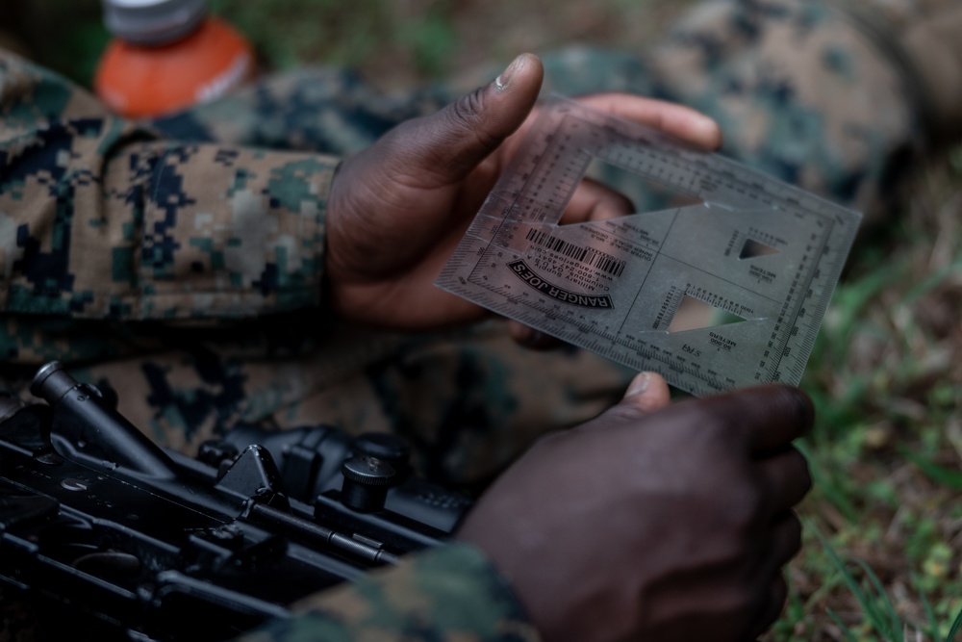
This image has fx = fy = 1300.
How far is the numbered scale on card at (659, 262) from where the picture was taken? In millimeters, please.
444 mm
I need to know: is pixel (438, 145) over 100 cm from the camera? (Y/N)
N
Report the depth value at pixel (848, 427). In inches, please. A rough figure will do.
23 in
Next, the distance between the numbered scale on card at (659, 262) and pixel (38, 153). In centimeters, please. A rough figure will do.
24 cm
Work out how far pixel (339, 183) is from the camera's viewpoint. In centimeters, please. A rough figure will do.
50 cm
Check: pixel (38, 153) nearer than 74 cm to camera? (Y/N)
Y
